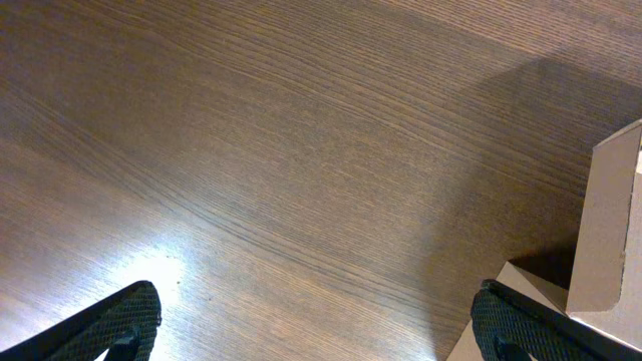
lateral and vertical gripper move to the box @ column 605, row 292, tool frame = right by 16.6 cm, then down by 6.8 cm
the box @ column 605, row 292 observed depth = 18.7 cm
